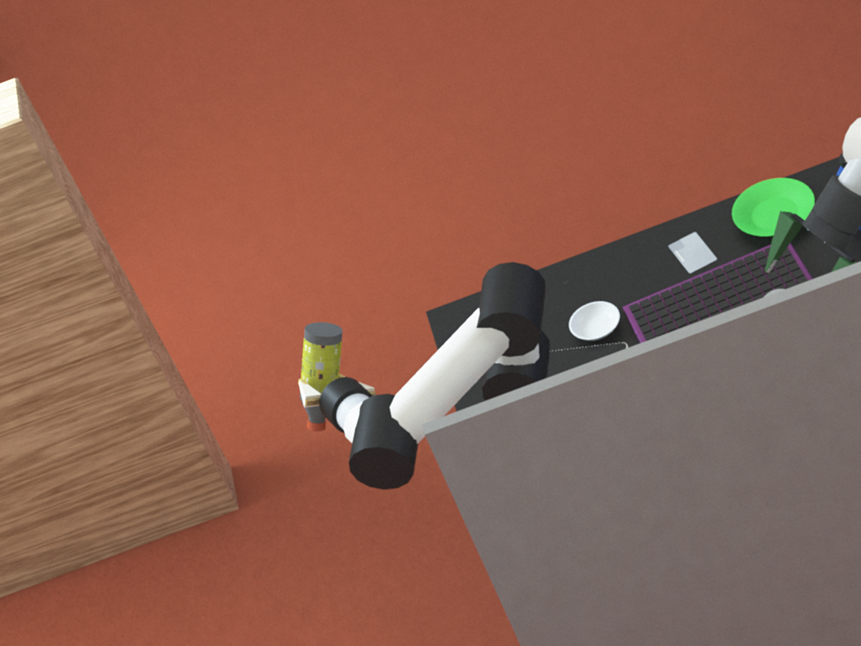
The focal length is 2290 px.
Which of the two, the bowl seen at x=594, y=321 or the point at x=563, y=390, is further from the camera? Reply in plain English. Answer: When the bowl seen at x=594, y=321 and the point at x=563, y=390 are compared by camera distance, the farther is the bowl seen at x=594, y=321.
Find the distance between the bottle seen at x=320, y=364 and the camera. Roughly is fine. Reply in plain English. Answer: Looking through the camera, the bottle seen at x=320, y=364 is about 12 feet away.
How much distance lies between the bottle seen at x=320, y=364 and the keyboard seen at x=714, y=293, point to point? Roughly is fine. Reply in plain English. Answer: The estimated distance from the keyboard seen at x=714, y=293 to the bottle seen at x=320, y=364 is 2 feet.
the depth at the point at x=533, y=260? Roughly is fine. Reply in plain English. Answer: The depth at the point at x=533, y=260 is 16 feet.
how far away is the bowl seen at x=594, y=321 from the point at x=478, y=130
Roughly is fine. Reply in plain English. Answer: The straight-line distance between the point at x=478, y=130 and the bowl seen at x=594, y=321 is 5 feet.
